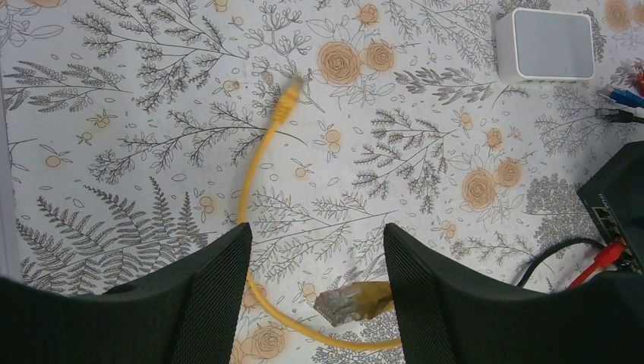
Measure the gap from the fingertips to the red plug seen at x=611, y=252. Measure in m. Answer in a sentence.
Right now, the red plug seen at x=611, y=252 is 0.369m from the gripper tips.
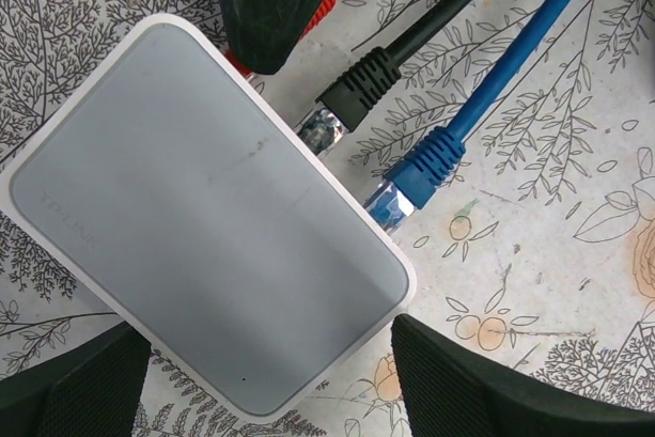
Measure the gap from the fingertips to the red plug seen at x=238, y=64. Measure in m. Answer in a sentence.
Right now, the red plug seen at x=238, y=64 is 0.077m from the gripper tips.
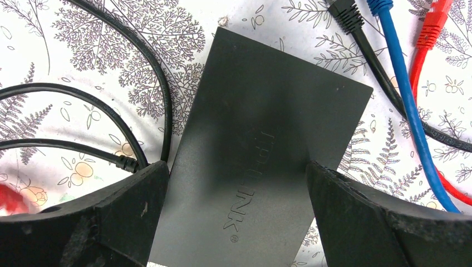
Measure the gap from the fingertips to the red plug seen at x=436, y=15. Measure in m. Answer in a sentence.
Right now, the red plug seen at x=436, y=15 is 0.157m from the gripper tips.
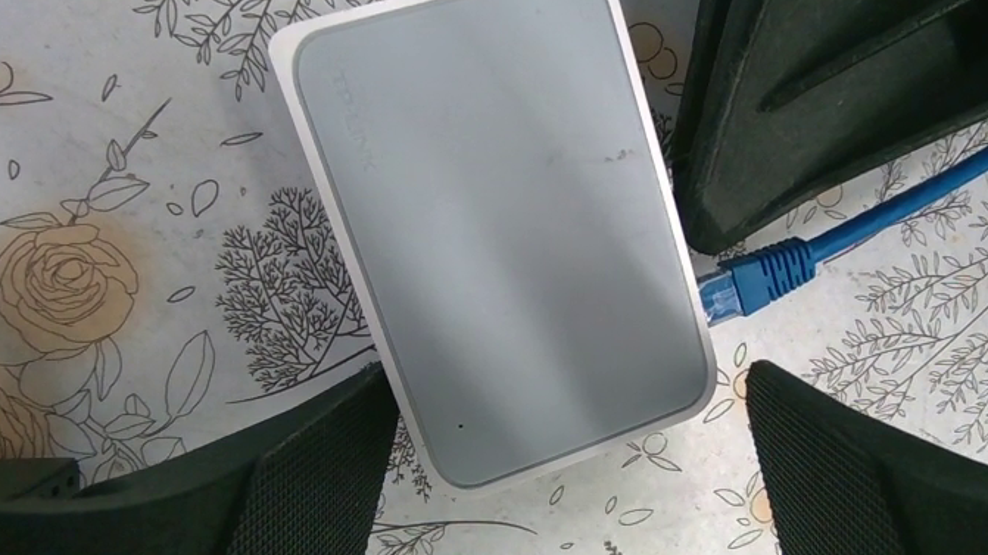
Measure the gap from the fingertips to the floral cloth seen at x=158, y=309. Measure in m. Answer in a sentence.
Right now, the floral cloth seen at x=158, y=309 is 0.093m from the gripper tips.
